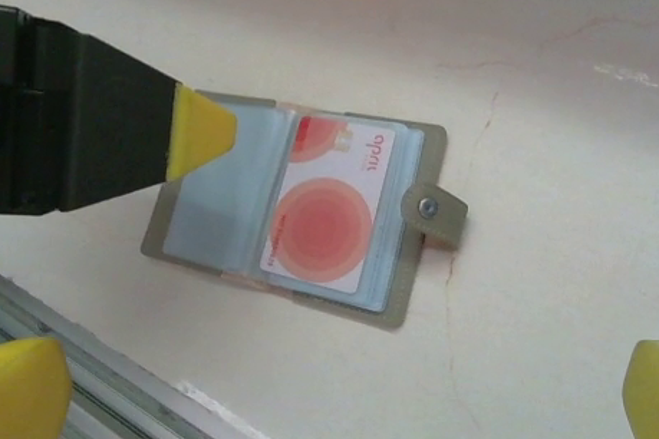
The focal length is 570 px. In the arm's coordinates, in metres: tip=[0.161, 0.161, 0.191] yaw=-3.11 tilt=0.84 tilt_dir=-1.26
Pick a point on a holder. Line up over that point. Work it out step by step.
Holder: at (197, 211)
Spot straight below the gripper: (462, 363)
Offset right in the image ~ -0.142 m
Offset up in the image ~ 0.081 m
Image right, in the arm's axes = (cos(yaw), sin(yaw)) = (cos(-3.11), sin(-3.11)) = (-1.000, -0.032)
Image up, in the arm's axes = (-sin(yaw), cos(yaw)) = (0.032, -1.000)
Move = offset right * image right + offset up * image up = -0.142 * (-1.000, -0.032) + 0.081 * (0.032, -1.000) = (0.145, -0.076) m
Target = tip + move = (0.161, 0.161) + (0.145, -0.076) = (0.306, 0.085) m
Distance to move = sqrt(0.145**2 + (-0.076)**2) = 0.164 m
Lined up already (within 0.02 m)? 0.164 >= 0.02, so no
